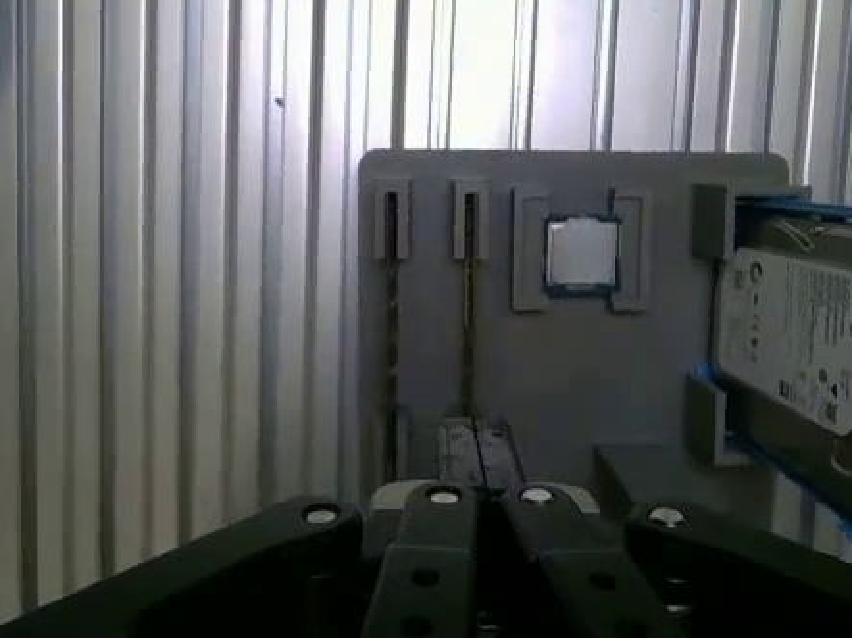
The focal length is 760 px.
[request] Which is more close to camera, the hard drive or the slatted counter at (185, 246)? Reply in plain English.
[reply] The hard drive is nearer the lens.
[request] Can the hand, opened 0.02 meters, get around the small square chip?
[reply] no
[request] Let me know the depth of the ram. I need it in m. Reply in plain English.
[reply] 0.364 meters or so.
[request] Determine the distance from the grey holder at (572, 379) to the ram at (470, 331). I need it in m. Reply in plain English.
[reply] Around 0.056 meters, point to point.
